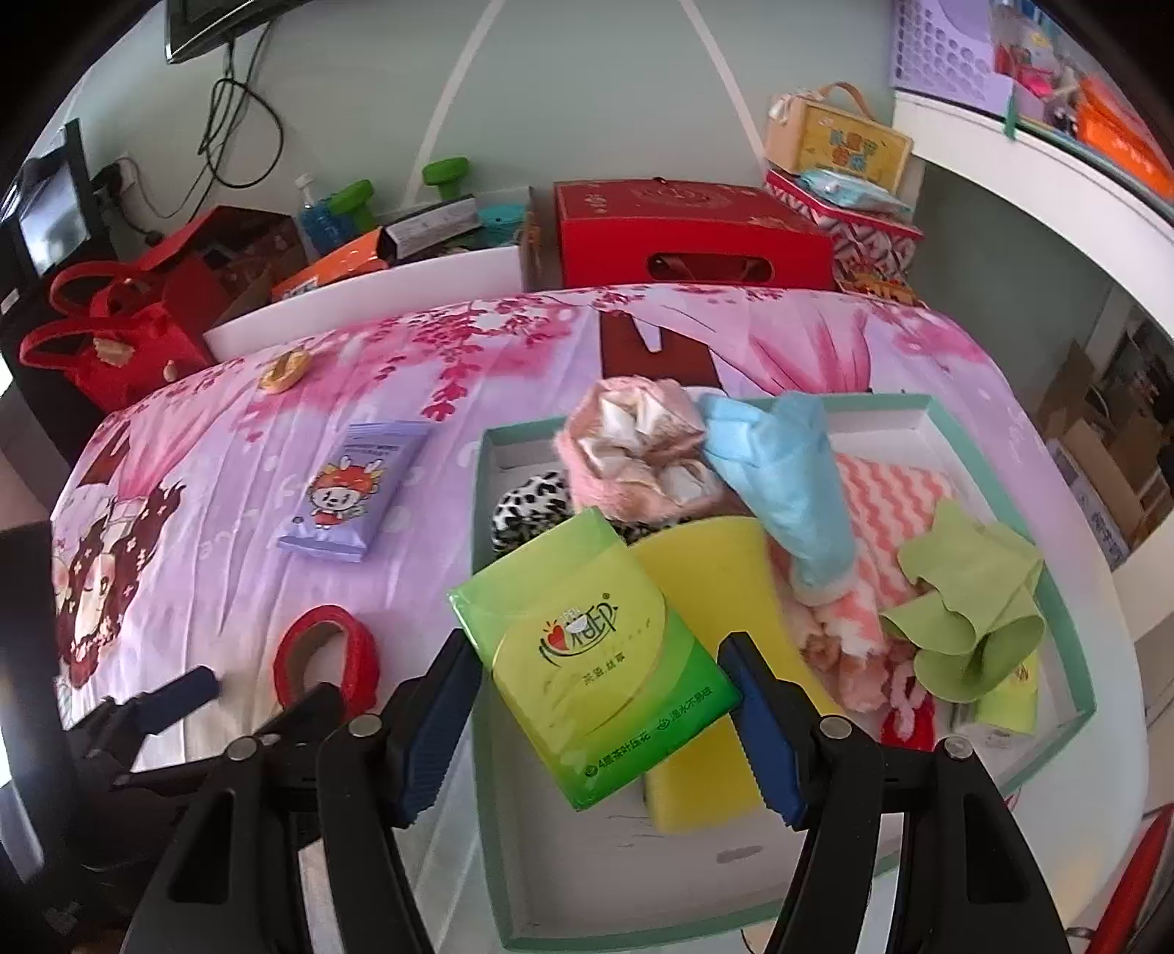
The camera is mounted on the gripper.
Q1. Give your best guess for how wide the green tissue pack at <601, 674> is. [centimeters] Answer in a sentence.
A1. Width-wise, the green tissue pack at <601, 674> comes in at 4.4 centimetres.

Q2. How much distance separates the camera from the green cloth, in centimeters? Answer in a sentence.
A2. The camera is separated from the green cloth by 13.1 centimetres.

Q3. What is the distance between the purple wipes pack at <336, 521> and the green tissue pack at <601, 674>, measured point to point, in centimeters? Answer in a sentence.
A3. The green tissue pack at <601, 674> lies at a distance from the purple wipes pack at <336, 521> of about 18.4 centimetres.

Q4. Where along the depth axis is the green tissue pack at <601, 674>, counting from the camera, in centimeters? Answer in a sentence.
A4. The picture puts the green tissue pack at <601, 674> at a depth of 9.8 centimetres.

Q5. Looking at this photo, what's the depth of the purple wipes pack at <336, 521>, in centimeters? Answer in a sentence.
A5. Looking through the camera, the purple wipes pack at <336, 521> is about 21.3 centimetres away.

